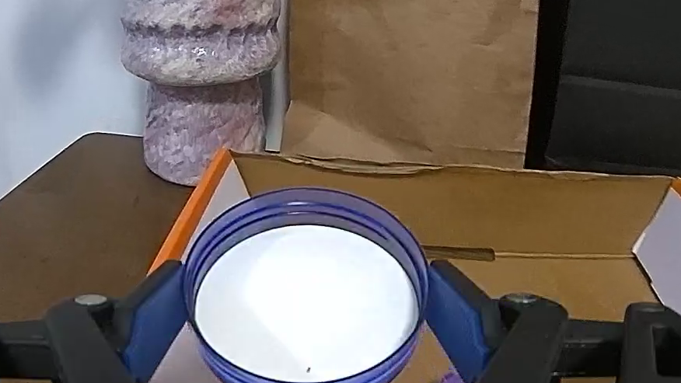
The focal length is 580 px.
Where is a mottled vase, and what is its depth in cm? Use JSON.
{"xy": [199, 38], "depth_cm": 42.7}
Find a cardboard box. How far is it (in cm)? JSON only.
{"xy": [545, 210], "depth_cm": 38.5}
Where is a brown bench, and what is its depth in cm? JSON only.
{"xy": [15, 255], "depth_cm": 37.6}
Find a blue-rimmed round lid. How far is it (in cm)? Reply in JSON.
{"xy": [303, 302], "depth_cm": 14.1}
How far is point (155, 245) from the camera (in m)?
0.40
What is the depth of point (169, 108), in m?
0.47
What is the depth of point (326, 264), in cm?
15.0
